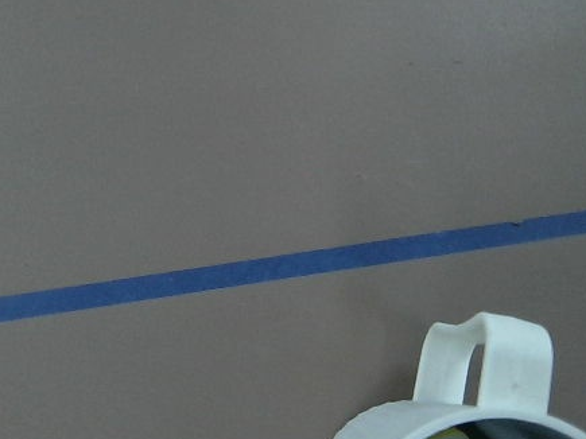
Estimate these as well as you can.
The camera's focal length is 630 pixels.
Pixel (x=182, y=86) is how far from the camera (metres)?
0.273 metres
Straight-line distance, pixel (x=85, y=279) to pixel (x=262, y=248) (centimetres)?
7.3 centimetres
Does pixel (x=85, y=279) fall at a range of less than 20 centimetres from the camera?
nope
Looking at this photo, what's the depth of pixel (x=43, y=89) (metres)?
0.270 metres
